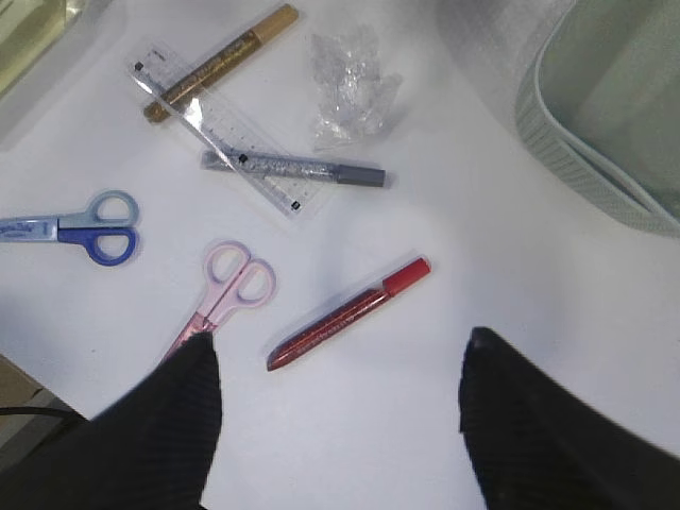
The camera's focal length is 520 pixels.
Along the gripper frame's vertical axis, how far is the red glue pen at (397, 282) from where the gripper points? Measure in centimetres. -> down: 10.3 centimetres
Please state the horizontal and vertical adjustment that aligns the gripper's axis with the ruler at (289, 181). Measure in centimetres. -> left: 2.9 centimetres, down: 4.6 centimetres
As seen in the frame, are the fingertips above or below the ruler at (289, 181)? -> below
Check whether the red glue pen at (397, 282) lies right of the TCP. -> yes
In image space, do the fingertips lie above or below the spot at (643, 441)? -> above
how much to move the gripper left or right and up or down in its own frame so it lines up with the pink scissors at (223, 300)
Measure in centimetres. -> left: 7.7 centimetres, down: 12.2 centimetres
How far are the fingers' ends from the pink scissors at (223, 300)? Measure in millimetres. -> 262 millimetres
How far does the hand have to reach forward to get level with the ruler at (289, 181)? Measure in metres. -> 0.255 metres
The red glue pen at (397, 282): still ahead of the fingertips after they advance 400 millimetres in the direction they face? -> no
